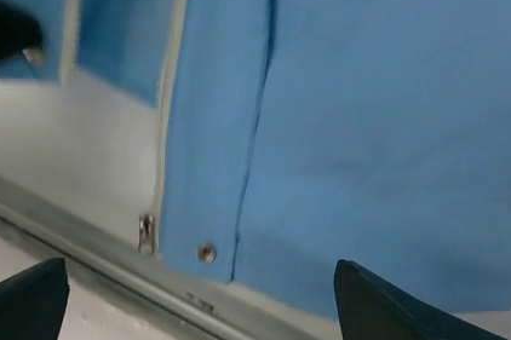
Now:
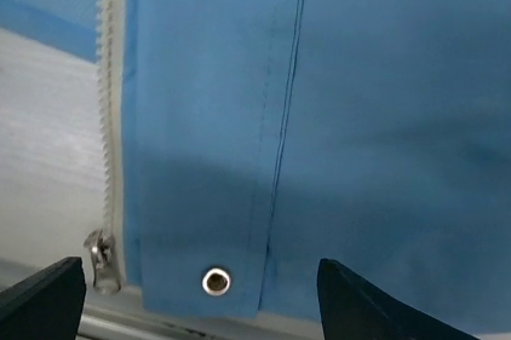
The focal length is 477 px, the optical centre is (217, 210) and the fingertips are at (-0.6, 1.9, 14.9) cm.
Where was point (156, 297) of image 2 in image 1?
[171, 261]
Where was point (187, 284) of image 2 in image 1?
[189, 254]
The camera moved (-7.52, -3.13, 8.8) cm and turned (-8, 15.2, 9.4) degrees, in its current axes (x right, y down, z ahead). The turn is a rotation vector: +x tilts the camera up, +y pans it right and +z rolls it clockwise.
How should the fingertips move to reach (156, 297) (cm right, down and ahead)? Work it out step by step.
In image 1: (171, 261)
Lens distortion: small
Without the rotation = (171, 261) rotated by (8, -15.2, -9.4) degrees = (42, 213)
Shift in x = 42 - 156 = -114 px
Pixels from centre = 42 - 217 = -175 px
Depth = (focal length * move right - pixels from centre * move ahead) / shift = (477 * (-7.52) - (-175) * 8.8) / (-114) = (-3587.04 - (-1540)) / (-114) = -2047.04 / (-114) = 18.0 cm
Right of the camera = (x - centre x) * depth / focal length = (156 - 217) * 18.0 / 477 = -2.3 cm
Down from the camera = (y - centre y) * depth / focal length = (297 - 210) * 18.0 / 477 = 3.3 cm
From the fingertips = (right, down, depth) - fingertips = (-2.3, 3.3, 18.0) - (-0.6, 1.9, 14.9) = (-1.7, 1.4, 3.1) cm
Between the fingers? no
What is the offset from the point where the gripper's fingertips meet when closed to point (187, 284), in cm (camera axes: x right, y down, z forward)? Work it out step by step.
In image 1: (189, 254)
Lens distortion: small
Without the rotation = (189, 254) rotated by (8, -15.2, -9.4) degrees = (60, 203)
Shift in x = 60 - 187 = -127 px
Pixels from centre = 60 - 217 = -157 px
Depth = (focal length * move right - pixels from centre * move ahead) / shift = (477 * (-7.52) - (-157) * 8.8) / (-127) = (-3587.04 - (-1381.6)) / (-127) = -2205.44 / (-127) = 17.4 cm
Right of the camera = (x - centre x) * depth / focal length = (187 - 217) * 17.4 / 477 = -1.1 cm
Down from the camera = (y - centre y) * depth / focal length = (284 - 210) * 17.4 / 477 = 2.7 cm
From the fingertips = (right, down, depth) - fingertips = (-1.1, 2.7, 17.4) - (-0.6, 1.9, 14.9) = (-0.5, 0.8, 2.5) cm
Between the fingers? no
